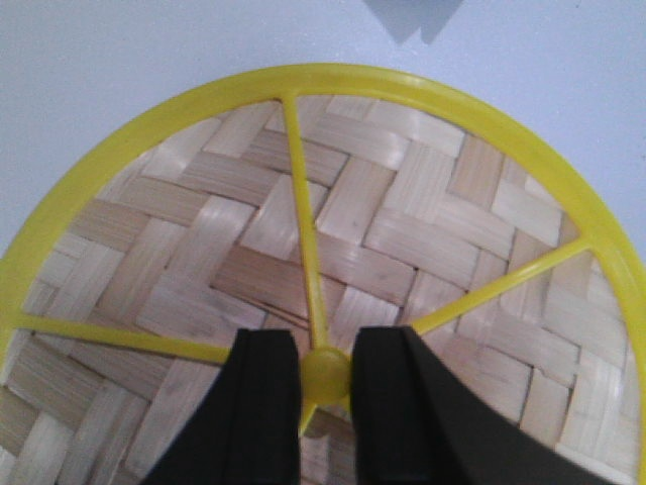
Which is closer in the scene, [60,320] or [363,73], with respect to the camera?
[60,320]

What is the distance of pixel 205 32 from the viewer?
340mm

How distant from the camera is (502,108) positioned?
338 millimetres

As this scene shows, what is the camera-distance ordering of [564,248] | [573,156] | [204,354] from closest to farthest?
[204,354]
[564,248]
[573,156]

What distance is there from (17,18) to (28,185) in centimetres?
11.9

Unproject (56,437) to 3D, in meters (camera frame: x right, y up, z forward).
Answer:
(-0.068, -0.053, 0.129)

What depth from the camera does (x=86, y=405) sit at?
0.130 metres

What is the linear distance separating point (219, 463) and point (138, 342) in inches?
2.82

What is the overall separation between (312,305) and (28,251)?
0.088 m

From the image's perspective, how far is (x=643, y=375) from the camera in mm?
148

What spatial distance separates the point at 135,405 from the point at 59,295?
4.2 cm

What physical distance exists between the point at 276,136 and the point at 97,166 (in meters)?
0.058

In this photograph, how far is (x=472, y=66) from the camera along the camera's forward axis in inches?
13.55

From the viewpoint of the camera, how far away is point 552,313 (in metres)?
0.147

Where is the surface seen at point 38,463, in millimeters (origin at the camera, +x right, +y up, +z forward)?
(-72, -59, 127)

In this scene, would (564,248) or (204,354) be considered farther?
(564,248)

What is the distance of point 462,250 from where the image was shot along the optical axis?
149 millimetres

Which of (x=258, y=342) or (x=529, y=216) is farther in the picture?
(x=529, y=216)

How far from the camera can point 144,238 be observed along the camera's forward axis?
0.490 ft

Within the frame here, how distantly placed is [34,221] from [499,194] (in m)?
0.146

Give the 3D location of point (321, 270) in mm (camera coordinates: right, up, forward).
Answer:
(1, -11, 142)

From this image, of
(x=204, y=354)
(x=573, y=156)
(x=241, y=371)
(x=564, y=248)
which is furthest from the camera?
(x=573, y=156)

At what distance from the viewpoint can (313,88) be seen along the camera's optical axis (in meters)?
0.169
